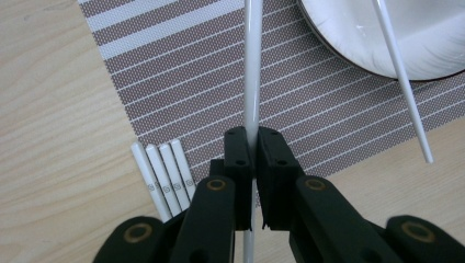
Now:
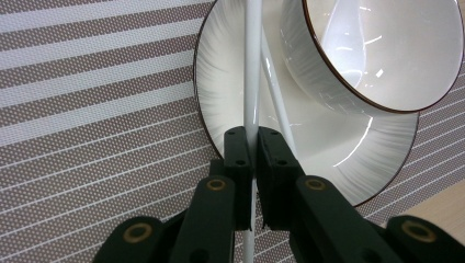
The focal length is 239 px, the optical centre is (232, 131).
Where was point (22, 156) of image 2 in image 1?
[154, 53]
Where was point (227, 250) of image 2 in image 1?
on the gripper
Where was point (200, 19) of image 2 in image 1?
out of view
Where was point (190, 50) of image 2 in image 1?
out of view
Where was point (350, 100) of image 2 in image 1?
out of view
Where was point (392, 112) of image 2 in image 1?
out of view
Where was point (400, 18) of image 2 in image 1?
out of view
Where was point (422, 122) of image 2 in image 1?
out of view
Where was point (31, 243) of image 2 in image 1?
[169, 120]
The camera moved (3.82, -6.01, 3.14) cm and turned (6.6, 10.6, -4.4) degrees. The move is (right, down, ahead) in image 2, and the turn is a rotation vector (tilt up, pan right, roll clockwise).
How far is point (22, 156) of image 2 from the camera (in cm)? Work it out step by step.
In image 1: (154, 53)
Lens distortion: small
Corrected for the turn = (154, 53) rotated by (-6.6, -10.6, 4.4) degrees = (111, 70)
Disparity in x = 111 - 22 = 89 px
Pixels from centre = 111 - 232 = -121 px
Depth = (focal length × move right - pixels from centre × move ahead) / disparity = (239 × 3.82 - (-121) × 3.14) / 89 = (912.98 - (-379.94)) / 89 = 1292.92 / 89 = 14.5 cm
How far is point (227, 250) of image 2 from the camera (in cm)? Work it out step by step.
In image 1: it moves with the camera, so can't triangulate
Depth ≈ 4.9 cm
